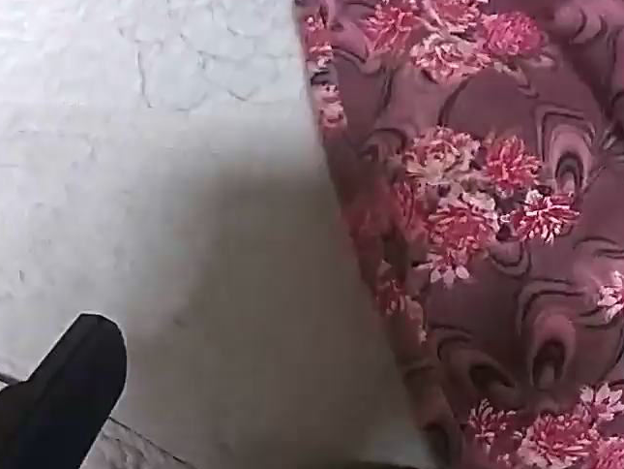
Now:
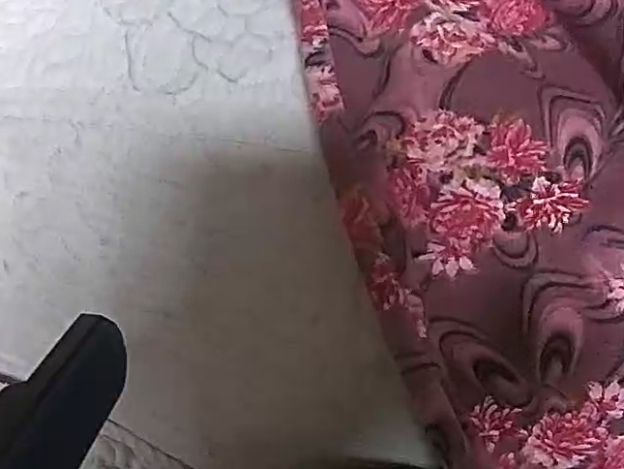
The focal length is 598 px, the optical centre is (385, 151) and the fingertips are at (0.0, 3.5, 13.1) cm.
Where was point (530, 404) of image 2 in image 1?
[525, 407]
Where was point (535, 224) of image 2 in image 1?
[528, 235]
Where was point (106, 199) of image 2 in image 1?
[120, 210]
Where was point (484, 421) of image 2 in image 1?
[480, 423]
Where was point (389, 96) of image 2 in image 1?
[390, 113]
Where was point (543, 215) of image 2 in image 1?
[535, 226]
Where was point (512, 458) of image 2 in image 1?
[507, 459]
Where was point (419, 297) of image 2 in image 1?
[419, 303]
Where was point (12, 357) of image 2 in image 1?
[25, 362]
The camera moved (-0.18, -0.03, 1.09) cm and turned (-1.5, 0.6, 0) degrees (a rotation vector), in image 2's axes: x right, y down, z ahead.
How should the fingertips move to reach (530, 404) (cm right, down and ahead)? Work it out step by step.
Same point in image 1: (525, 407)
Lens distortion: noticeable, but triangulation still works here
Without the rotation = (525, 407) rotated by (1.5, -0.6, 0) degrees = (517, 388)
Shift in y = 388 - 404 = -16 px
Pixels from centre = 388 - 151 = 237 px
Depth = (focal length * move down - pixels from centre * move ahead) / shift = (598 * (-0.03) - 237 * 1.09) / (-16) = (-17.94 - 258.33) / (-16) = -276.27 / (-16) = 17.3 cm
Right of the camera ~ 4.6 cm
Down from the camera ~ 8.0 cm
From the fingertips = (right, down, depth) - fingertips = (4.6, 8.0, 17.3) - (0.0, 3.5, 13.1) = (4.6, 4.5, 4.2) cm
Between the fingers? no
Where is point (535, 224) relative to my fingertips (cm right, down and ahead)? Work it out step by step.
Same point in image 1: (528, 235)
Lens distortion: small
Without the rotation = (528, 235) rotated by (1.5, -0.6, 0) degrees = (521, 219)
Shift in x = 521 - 535 = -14 px
Pixels from centre = 521 - 385 = 136 px
Depth = (focal length * move right - pixels from centre * move ahead) / shift = (598 * (-0.18) - 136 * 1.09) / (-14) = (-107.64 - 148.24) / (-14) = -255.88 / (-14) = 18.3 cm
Right of the camera = (x - centre x) * depth / focal length = (535 - 385) * 18.3 / 598 = 4.6 cm
Down from the camera = (y - centre y) * depth / focal length = (224 - 151) * 18.3 / 598 = 2.2 cm
From the fingertips = (right, down, depth) - fingertips = (4.6, 2.2, 18.3) - (0.0, 3.5, 13.1) = (4.6, -1.3, 5.2) cm
Between the fingers? no
